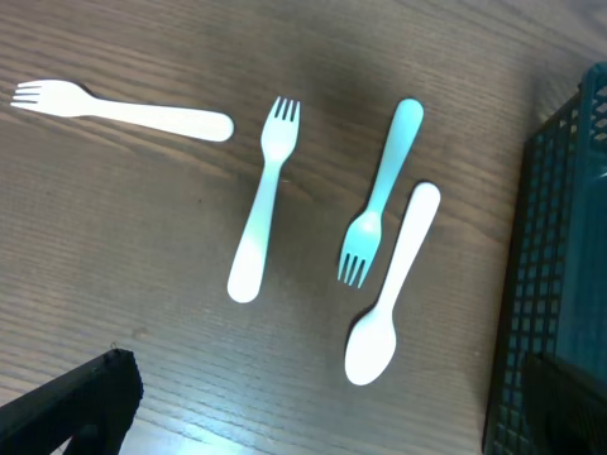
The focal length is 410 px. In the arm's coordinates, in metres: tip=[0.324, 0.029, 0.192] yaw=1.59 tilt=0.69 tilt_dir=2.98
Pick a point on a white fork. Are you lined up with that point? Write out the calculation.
White fork: pixel (51, 96)
Spot straight below the gripper: (281, 336)
Offset right in the image ≈ -0.174 m
Offset up in the image ≈ 0.168 m
Image right, in the arm's axes = (cos(yaw), sin(yaw)) = (cos(1.59), sin(1.59)) = (-0.019, 1.000)
Image up, in the arm's axes = (-sin(yaw), cos(yaw)) = (-1.000, -0.019)
Move = offset right × image right + offset up × image up = -0.174 × (-0.019, 1.000) + 0.168 × (-1.000, -0.019) = (-0.165, -0.177) m
Goal = tip + move = (0.324, 0.029) + (-0.165, -0.177) = (0.159, -0.148) m
Length of the move = √((-0.165)² + (-0.177)²) = 0.242 m
Lined up (within 0.02 m)? 0.242 ≥ 0.02, so no
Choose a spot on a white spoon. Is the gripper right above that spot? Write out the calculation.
White spoon: pixel (371, 340)
Spot straight below the gripper: (281, 336)
Offset right in the image ≈ 0.063 m
Offset up in the image ≈ -0.003 m
Image right, in the arm's axes = (cos(yaw), sin(yaw)) = (cos(1.59), sin(1.59)) = (-0.019, 1.000)
Image up, in the arm's axes = (-sin(yaw), cos(yaw)) = (-1.000, -0.019)
Move = offset right × image right + offset up × image up = 0.063 × (-0.019, 1.000) + (-0.003) × (-1.000, -0.019) = (0.002, 0.063) m
Goal = tip + move = (0.324, 0.029) + (0.002, 0.063) = (0.326, 0.092) m
Length of the move = √(0.002² + 0.063²) = 0.063 m
Lined up (within 0.02 m)? 0.063 ≥ 0.02, so no
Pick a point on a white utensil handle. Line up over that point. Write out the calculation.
White utensil handle: pixel (425, 201)
Spot straight below the gripper: (281, 336)
Offset right in the image ≈ 0.108 m
Offset up in the image ≈ 0.102 m
Image right, in the arm's axes = (cos(yaw), sin(yaw)) = (cos(1.59), sin(1.59)) = (-0.019, 1.000)
Image up, in the arm's axes = (-sin(yaw), cos(yaw)) = (-1.000, -0.019)
Move = offset right × image right + offset up × image up = 0.108 × (-0.019, 1.000) + 0.102 × (-1.000, -0.019) = (-0.104, 0.106) m
Goal = tip + move = (0.324, 0.029) + (-0.104, 0.106) = (0.220, 0.135) m
Length of the move = √((-0.104)² + 0.106²) = 0.148 m
Already lined up (within 0.02 m)? 0.148 ≥ 0.02, so no
